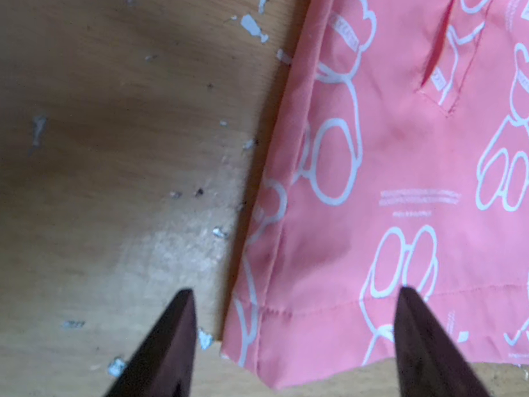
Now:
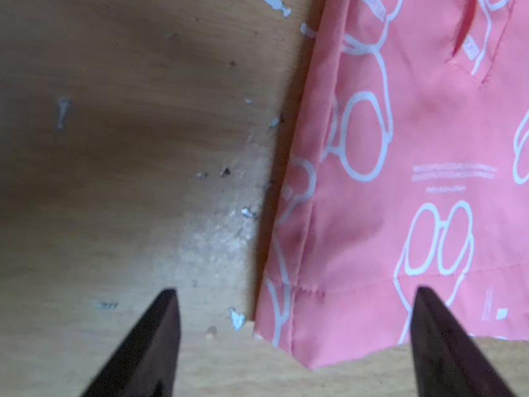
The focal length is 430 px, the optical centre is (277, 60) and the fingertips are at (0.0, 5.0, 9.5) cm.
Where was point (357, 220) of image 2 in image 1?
[325, 242]
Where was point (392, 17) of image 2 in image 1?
[364, 48]
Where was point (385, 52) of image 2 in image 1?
[357, 81]
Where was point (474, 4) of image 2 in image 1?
[443, 37]
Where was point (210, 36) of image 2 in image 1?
[188, 59]
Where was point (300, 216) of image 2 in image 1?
[270, 237]
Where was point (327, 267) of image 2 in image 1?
[294, 288]
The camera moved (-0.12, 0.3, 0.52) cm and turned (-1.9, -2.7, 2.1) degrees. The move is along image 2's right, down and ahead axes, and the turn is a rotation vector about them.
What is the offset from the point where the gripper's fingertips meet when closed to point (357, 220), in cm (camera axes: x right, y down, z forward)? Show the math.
In image 1: (325, 242)
Lens distortion: small
Corrected for the turn = (325, 242) rotated by (1.9, 2.7, -2.1) degrees = (351, 224)
Shift in x = 351 − 357 = -6 px, too small to triangulate
Depth by eye ≈ 14.5 cm
Right of the camera ≈ 2.7 cm
Down from the camera ≈ 5.0 cm
From the fingertips = (right, down, depth) − fingertips = (2.7, 5.0, 14.5) − (0.0, 5.0, 9.5) = (2.7, 0.0, 5.0) cm
Would the fingertips close on that exact spot? no
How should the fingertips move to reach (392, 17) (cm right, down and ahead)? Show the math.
In image 1: (364, 48)
Lens distortion: small, but non-square pixels can throw off triangulation
Depth by eye ≈ 14.0 cm
Right of the camera = (x − centre x) × depth / focal length = (392 − 277) × 14.0 / 430 = 3.7 cm
Down from the camera = (y − centre y) × depth / focal length = (17 − 60) × 14.0 / 430 = -1.4 cm
From the fingertips = (right, down, depth) − fingertips = (3.7, -1.4, 14.0) − (0.0, 5.0, 9.5) = (3.7, -6.4, 4.5) cm
Would the fingertips close on that exact spot? no
